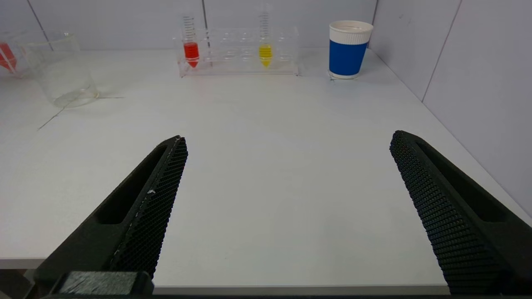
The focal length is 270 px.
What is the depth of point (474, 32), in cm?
32.9
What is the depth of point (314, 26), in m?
0.647
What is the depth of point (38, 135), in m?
0.376
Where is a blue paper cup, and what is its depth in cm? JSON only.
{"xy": [350, 32], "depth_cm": 45.5}
